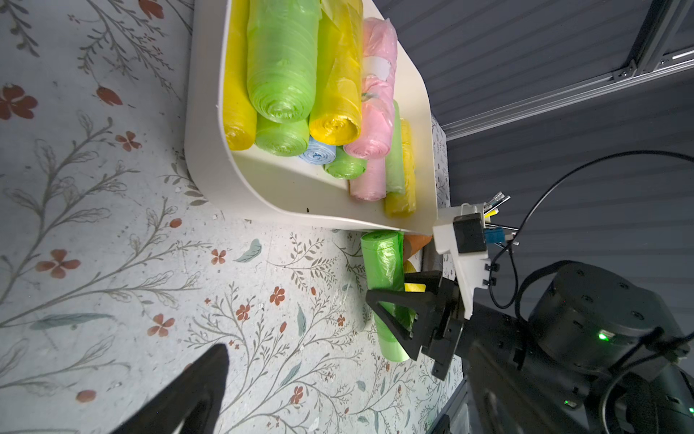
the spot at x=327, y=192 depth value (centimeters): 30.3
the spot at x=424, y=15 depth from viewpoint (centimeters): 47.2
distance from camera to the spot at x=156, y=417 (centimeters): 6.2
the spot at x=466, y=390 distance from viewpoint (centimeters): 71.2
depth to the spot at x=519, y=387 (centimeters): 7.0
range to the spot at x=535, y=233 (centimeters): 66.4
